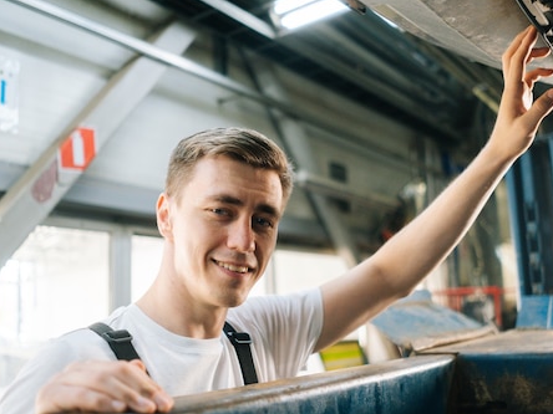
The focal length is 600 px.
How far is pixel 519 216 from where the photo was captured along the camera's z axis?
2636 mm

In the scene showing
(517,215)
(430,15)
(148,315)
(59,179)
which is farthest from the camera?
(59,179)

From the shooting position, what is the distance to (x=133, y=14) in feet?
12.8

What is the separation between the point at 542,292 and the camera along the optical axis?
253 centimetres

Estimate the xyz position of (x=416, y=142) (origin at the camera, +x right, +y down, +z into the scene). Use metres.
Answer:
(1.66, -0.77, 7.17)

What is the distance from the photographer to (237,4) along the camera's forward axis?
4161 mm

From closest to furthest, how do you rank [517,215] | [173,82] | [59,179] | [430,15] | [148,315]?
1. [430,15]
2. [148,315]
3. [517,215]
4. [59,179]
5. [173,82]

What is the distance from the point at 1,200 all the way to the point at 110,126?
746 mm

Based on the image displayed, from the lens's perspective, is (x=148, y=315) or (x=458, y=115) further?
(x=458, y=115)

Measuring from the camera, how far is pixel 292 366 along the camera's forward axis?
4.81ft

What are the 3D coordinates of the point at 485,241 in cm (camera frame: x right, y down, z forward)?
(234, 39, 680)

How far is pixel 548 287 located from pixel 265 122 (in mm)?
3020

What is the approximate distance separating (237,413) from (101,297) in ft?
9.98

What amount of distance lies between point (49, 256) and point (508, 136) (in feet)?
8.88

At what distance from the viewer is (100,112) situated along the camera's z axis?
3412 millimetres

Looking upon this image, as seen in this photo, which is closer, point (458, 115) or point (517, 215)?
point (517, 215)

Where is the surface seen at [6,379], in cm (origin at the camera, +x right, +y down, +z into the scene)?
(-135, 86, 300)

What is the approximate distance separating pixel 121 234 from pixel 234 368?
104 inches

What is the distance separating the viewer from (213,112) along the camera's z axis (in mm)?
4534

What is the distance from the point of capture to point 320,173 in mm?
5431

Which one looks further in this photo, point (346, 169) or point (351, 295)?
point (346, 169)

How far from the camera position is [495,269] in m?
6.76

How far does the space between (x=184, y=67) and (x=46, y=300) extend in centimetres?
166
